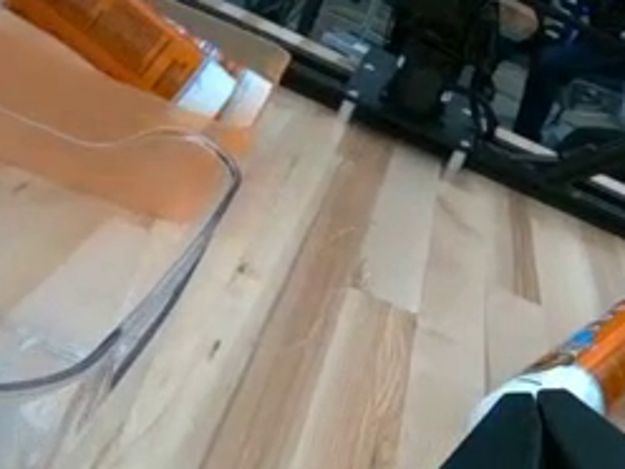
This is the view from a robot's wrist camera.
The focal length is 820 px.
Operator: I want the one farther from the camera, the point at (195, 450) or the point at (550, 250).
Robot: point at (550, 250)
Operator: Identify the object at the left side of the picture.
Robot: It is a clear plastic container with a rounded rim.
Operator: From where this photo was taken, how far away is the point at (26, 321) in metres?
Robot: 0.372
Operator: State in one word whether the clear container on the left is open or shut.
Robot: Open
Operator: Guess how far the table at (386, 308) is from the lens. In metres, please.
Robot: 0.486
Operator: What's the additional depth of the point at (182, 308) compared with the point at (507, 409) in metres?
Robot: 0.322
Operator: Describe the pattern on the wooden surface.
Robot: It is made of light and darker wood strips with visible grain and a few small dark knots.
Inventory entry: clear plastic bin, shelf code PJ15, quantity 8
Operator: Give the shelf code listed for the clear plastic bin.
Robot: PJ15
